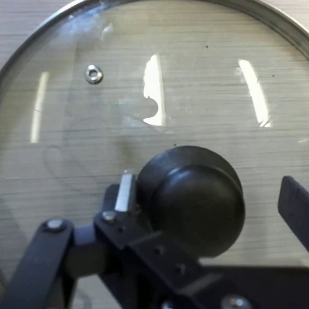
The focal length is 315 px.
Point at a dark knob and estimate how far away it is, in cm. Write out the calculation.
Location: (201, 202)
Endpoints: (147, 163), (241, 231)
Span in the image = sqrt((241 - 147)**2 + (231 - 163)**2) = 116 px
Physical span ~ 6.0 cm
Depth = focal length * physical span / span in the image = 315 * 6.0 / 116 = 16.3 cm
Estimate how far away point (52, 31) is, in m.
0.187
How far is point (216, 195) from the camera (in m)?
0.154
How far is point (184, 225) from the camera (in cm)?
15.6
